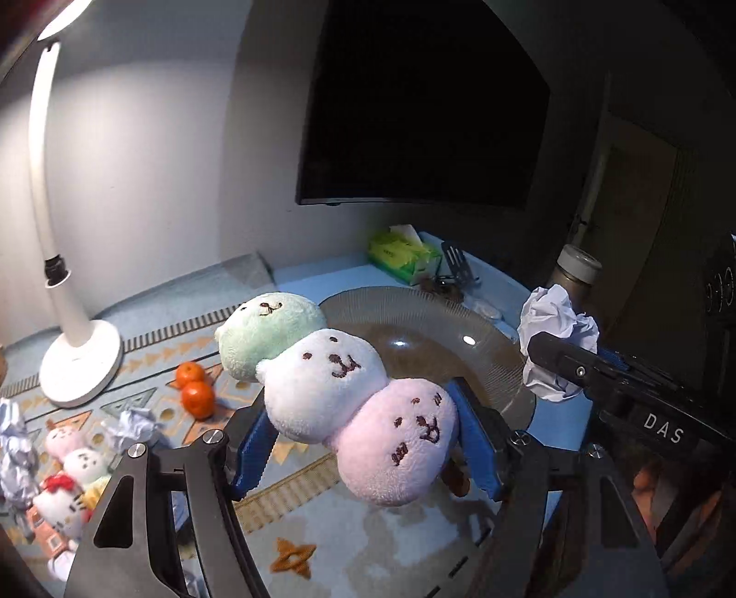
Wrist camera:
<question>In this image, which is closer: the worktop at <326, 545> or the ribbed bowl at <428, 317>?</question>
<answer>worktop</answer>
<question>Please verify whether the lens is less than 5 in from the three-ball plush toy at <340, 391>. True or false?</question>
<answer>True</answer>
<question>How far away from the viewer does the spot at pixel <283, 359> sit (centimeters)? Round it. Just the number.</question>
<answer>10</answer>
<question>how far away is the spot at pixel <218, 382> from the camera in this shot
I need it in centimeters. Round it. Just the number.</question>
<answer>29</answer>
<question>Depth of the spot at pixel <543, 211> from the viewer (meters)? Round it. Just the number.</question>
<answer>1.30</answer>
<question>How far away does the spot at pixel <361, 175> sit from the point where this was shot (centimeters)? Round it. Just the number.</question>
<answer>41</answer>
